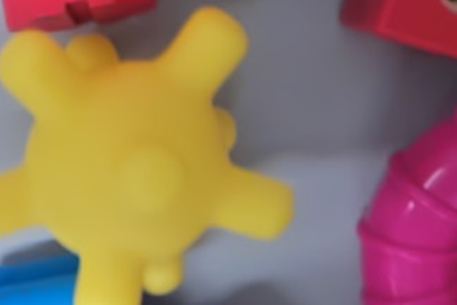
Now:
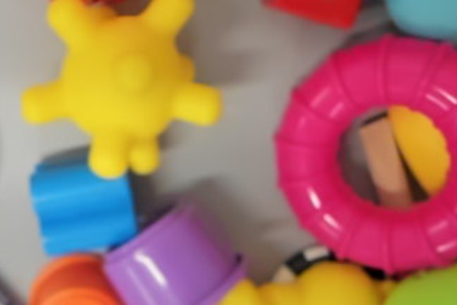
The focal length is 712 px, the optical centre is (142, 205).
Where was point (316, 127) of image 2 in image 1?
[432, 221]
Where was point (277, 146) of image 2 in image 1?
[363, 242]
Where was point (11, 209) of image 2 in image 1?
out of view
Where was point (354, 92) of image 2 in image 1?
out of view
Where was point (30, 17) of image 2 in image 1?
out of view
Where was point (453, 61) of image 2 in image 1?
out of view
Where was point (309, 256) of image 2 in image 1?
out of view
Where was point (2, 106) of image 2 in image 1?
out of view
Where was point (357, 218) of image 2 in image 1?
out of view
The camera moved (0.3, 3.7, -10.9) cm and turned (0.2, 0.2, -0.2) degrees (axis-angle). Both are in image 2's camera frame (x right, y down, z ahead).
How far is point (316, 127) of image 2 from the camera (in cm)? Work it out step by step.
Same point in image 1: (432, 221)
Lens distortion: small
Without the rotation = (432, 221) rotated by (-0.2, -0.2, 0.2) degrees = (429, 224)
Disparity in x = 429 - 316 = 113 px
Pixels from centre = 429 - 142 = 287 px
Depth = (focal length · move right - pixels from centre · move ahead) / disparity = (712 · 0.3 - 287 · (-10.9)) / 113 = (213.6 - (-3128.3)) / 113 = 3341.9 / 113 = 29.6 cm
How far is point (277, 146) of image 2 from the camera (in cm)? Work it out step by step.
Same point in image 1: (363, 242)
Lens distortion: small
Without the rotation = (363, 242) rotated by (-0.2, -0.2, 0.2) degrees = (360, 245)
Disparity in y = 245 - 146 = 99 px
Pixels from centre = 245 - 205 = 40 px
Depth = (focal length · move down - pixels from centre · move ahead) / disparity = (712 · 3.7 - 40 · (-10.9)) / 99 = (2634.4 - (-436)) / 99 = 3070.4 / 99 = 31.0 cm
